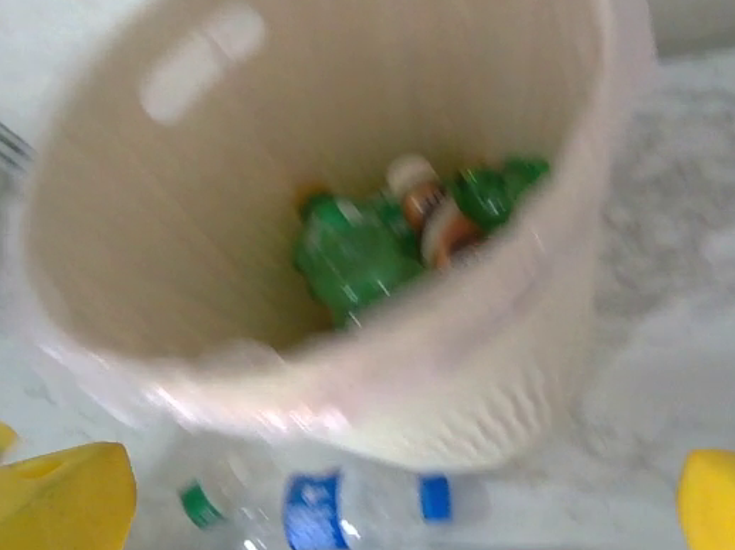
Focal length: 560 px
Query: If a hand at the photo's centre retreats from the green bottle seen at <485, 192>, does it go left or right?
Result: left
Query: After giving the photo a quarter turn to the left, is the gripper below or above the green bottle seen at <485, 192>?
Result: below
